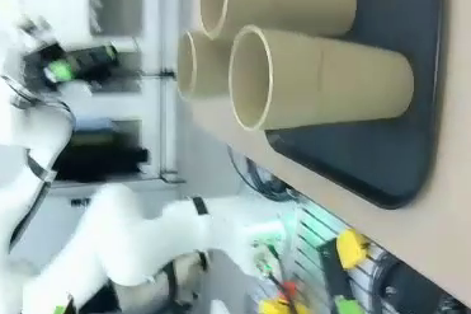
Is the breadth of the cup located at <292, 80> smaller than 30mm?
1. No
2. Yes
1.
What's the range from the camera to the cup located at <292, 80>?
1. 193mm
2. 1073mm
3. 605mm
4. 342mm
4.
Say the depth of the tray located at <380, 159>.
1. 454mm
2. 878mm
1.
